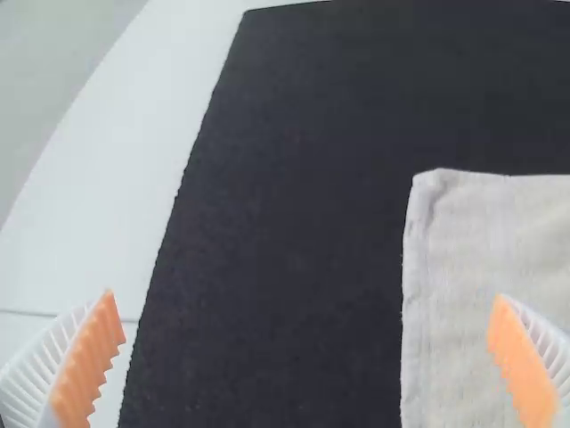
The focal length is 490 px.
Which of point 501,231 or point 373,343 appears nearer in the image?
point 373,343

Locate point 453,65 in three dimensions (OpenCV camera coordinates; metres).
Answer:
(0.169, -0.181, 0.520)

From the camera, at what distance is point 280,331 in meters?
0.342

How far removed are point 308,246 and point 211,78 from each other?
30.3 centimetres

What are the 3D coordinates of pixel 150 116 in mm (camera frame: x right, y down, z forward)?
(-190, -129, 557)

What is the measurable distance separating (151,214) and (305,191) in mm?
149

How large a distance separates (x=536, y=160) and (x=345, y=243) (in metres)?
0.200

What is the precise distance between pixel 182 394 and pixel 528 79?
0.475 m

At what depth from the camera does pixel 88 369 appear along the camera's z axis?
0.102 meters

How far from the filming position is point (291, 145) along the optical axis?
468 mm

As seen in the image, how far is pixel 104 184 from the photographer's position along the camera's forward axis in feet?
1.619

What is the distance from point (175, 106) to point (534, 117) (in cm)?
41.0

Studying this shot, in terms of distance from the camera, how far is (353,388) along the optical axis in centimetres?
30.7

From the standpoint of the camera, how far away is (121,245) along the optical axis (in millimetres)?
431

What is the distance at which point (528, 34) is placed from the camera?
0.551 metres

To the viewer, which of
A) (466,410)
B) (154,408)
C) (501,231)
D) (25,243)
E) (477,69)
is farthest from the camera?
(477,69)

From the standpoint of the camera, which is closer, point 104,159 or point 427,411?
point 427,411

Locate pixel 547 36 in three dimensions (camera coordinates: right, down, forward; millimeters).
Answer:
(326, -253, 545)

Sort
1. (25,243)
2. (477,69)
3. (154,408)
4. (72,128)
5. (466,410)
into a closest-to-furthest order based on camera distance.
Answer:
(466,410) → (154,408) → (25,243) → (477,69) → (72,128)

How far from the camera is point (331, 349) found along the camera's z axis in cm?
32.8

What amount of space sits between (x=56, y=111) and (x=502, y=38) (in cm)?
62.6

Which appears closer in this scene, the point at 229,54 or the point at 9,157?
the point at 9,157

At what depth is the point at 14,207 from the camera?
51.1 cm
